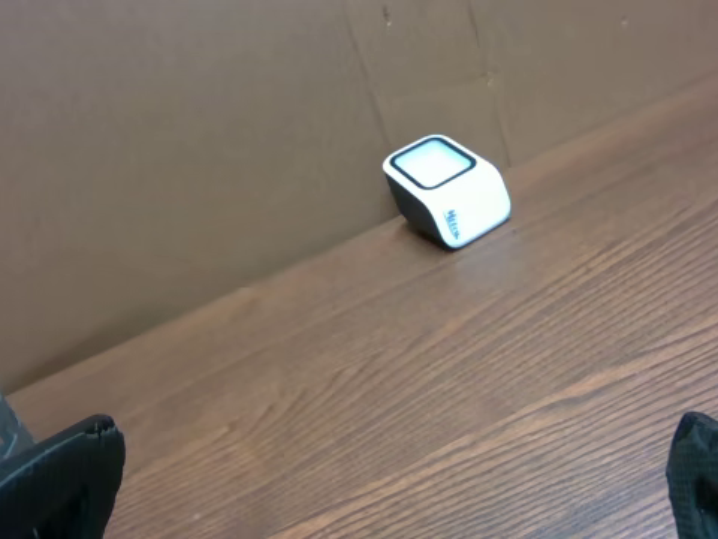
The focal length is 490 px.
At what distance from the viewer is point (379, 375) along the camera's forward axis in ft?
1.251

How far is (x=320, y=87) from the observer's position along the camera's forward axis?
56.2 cm

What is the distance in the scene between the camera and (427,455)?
0.299 m

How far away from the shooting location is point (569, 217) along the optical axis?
469 mm

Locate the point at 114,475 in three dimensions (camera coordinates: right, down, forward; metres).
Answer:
(-0.041, 0.034, 0.082)

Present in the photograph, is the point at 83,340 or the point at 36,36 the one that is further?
the point at 83,340

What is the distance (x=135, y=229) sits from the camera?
1.942 feet

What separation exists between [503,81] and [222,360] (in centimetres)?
46.3

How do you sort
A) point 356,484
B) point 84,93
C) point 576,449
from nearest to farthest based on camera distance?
point 576,449
point 356,484
point 84,93

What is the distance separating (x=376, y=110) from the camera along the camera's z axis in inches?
22.91

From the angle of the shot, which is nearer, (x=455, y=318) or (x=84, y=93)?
(x=455, y=318)

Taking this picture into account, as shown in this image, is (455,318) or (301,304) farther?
(301,304)

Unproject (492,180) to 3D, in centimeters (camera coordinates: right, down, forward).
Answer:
(13.7, -9.1, 49.2)

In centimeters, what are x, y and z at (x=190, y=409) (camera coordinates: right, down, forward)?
(-14.9, 12.5, 43.9)

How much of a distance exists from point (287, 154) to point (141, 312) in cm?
27.6

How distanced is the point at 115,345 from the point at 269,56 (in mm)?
412

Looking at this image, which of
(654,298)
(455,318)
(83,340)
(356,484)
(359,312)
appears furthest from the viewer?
(83,340)

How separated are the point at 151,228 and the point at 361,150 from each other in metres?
0.269

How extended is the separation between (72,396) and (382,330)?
1.190ft

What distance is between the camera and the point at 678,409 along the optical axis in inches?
10.19

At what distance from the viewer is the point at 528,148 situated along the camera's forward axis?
63.4 cm

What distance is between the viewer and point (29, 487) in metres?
0.067

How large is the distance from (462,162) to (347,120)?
0.510 feet
